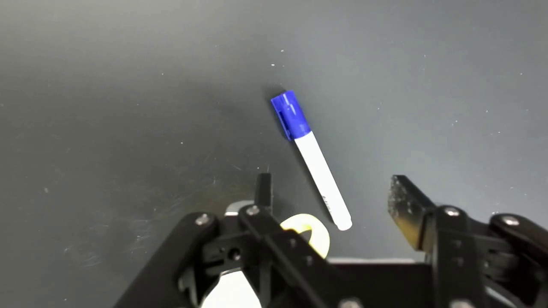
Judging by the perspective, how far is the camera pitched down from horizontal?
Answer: 74°
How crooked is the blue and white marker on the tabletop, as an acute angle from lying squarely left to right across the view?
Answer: 62°
